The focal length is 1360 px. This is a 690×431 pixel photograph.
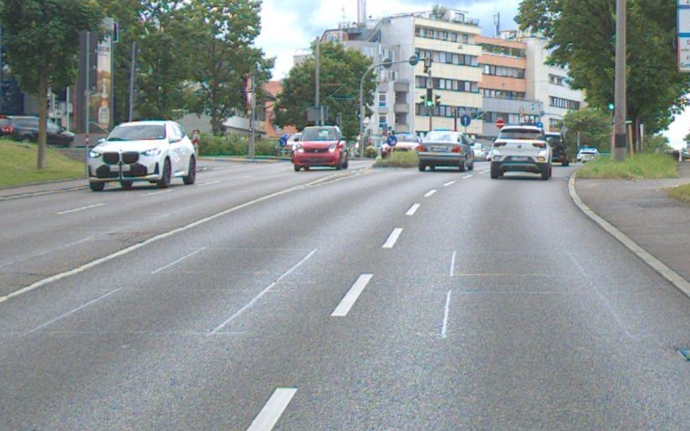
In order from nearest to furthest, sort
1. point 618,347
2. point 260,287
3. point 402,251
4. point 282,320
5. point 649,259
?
point 618,347
point 282,320
point 260,287
point 649,259
point 402,251

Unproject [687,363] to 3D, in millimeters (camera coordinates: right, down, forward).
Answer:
(2183, 914, 8615)

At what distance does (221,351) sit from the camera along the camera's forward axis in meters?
9.31

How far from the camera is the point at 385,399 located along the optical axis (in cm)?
769

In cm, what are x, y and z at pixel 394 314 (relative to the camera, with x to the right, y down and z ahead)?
(40, 75, 1103)

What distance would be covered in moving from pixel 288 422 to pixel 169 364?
70.2 inches

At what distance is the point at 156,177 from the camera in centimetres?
3488

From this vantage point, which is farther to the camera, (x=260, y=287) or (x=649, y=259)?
(x=649, y=259)

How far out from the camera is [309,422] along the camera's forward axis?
7200 mm

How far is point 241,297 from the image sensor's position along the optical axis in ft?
40.3

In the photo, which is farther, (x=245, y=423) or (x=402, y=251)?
(x=402, y=251)

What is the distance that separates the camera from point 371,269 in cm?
1440

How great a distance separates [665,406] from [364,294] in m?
5.26

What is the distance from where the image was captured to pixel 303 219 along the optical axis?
21411mm

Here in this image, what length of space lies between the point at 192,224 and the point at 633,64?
3590 cm

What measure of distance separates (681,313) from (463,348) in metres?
2.53

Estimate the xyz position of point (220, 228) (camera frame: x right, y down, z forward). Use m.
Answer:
(-1.75, 0.17, 19.79)

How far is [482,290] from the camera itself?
41.6ft

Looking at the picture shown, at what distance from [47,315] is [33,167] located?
114ft

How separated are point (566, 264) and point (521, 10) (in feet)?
137

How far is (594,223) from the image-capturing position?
21.0 meters

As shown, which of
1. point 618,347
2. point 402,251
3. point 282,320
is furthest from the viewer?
point 402,251
